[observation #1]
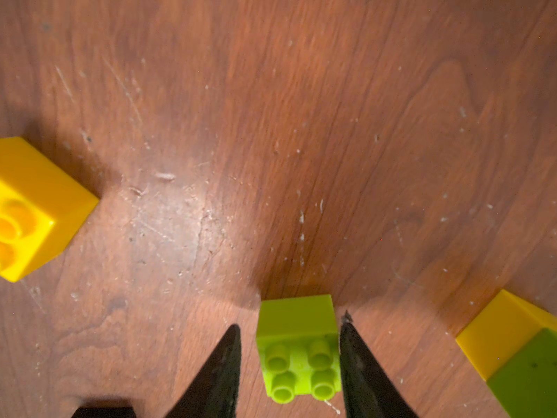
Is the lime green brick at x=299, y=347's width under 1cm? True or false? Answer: false
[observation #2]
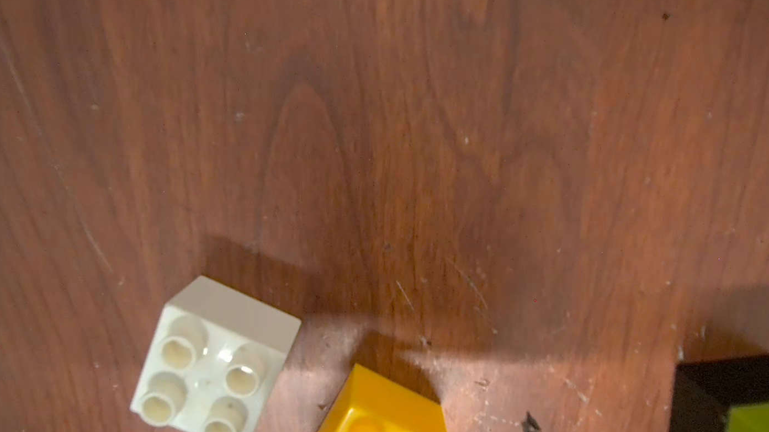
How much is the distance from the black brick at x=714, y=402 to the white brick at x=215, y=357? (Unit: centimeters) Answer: approximately 13.8cm
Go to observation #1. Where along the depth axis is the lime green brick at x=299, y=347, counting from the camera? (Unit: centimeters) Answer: approximately 8.7cm
